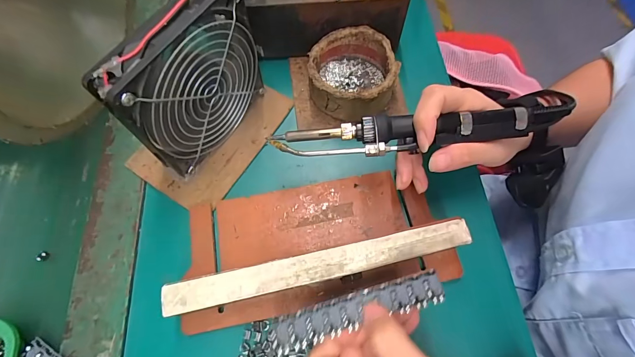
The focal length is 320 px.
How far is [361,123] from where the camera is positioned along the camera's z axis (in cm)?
23.5

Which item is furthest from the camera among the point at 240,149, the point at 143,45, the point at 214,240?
the point at 240,149

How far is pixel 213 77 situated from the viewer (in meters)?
0.245

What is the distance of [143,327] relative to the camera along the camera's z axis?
0.249 metres

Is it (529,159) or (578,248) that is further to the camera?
(529,159)

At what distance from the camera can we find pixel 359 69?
1.101ft

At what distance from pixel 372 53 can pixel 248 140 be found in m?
0.154

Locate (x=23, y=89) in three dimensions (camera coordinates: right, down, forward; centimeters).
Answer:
(-24.4, -7.4, 26.4)

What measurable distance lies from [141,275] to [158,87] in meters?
0.157

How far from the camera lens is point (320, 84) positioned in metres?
0.282

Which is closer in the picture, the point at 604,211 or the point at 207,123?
the point at 604,211

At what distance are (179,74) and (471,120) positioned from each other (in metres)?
0.204

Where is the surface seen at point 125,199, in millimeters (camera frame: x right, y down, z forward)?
(-171, 19, 284)

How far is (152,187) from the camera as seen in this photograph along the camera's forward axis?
0.290m

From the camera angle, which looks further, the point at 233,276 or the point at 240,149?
the point at 240,149

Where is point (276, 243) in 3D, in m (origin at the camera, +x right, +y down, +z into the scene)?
(-0.033, 0.054, 0.262)

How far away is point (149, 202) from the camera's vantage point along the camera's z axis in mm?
285

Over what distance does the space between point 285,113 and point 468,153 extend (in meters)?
0.174

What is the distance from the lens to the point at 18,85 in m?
0.263

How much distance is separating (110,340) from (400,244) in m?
0.228

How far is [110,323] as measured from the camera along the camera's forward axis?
9.65 inches

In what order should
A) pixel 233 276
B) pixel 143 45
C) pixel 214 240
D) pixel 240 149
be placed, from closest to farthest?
pixel 143 45
pixel 233 276
pixel 214 240
pixel 240 149

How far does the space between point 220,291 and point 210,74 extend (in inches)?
6.24
